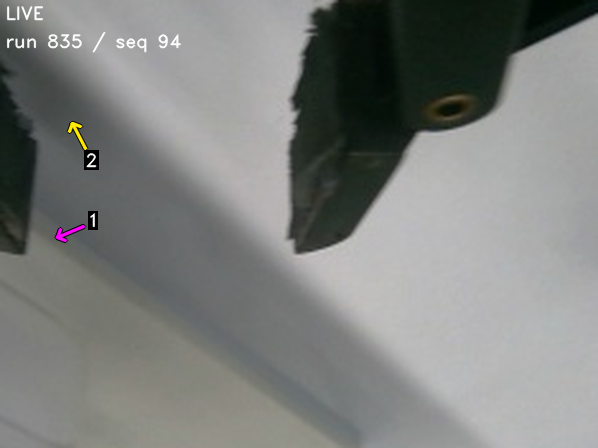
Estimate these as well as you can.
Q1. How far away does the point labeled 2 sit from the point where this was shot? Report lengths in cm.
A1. 16.2

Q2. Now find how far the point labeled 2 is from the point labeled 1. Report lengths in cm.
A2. 3.7

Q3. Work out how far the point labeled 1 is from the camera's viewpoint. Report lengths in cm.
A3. 16.9

